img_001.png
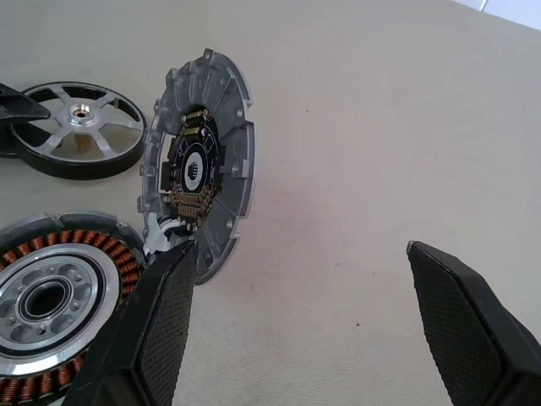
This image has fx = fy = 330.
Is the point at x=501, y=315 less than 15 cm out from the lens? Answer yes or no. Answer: Yes
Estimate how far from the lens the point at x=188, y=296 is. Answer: 8.7 cm
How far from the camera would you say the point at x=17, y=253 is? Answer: 12.5 cm
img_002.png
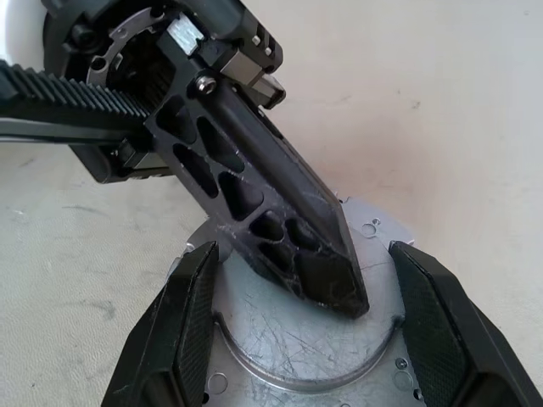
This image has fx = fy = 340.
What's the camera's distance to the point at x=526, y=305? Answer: 11.7 cm
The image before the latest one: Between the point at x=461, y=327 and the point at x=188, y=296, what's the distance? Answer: 6.3 cm
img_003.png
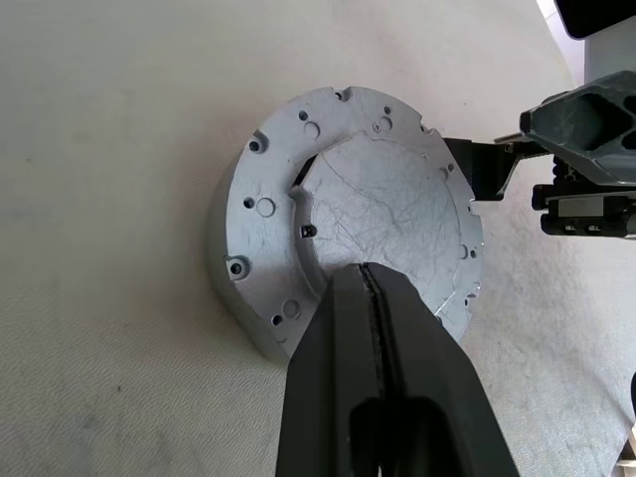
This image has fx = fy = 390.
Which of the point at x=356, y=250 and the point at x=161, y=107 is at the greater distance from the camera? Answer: The point at x=161, y=107
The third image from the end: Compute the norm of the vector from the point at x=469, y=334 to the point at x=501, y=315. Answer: 0.7 cm
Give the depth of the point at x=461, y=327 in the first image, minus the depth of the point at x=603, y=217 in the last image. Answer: -9.4 cm
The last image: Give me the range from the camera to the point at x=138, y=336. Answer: 12.0 cm
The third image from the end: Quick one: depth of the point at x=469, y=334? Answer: 6.4 cm
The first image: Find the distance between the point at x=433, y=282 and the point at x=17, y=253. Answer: 14.1 cm
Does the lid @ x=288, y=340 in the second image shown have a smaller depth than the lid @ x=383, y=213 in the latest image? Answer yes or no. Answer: Yes
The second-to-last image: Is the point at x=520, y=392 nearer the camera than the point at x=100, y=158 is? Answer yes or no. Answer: Yes
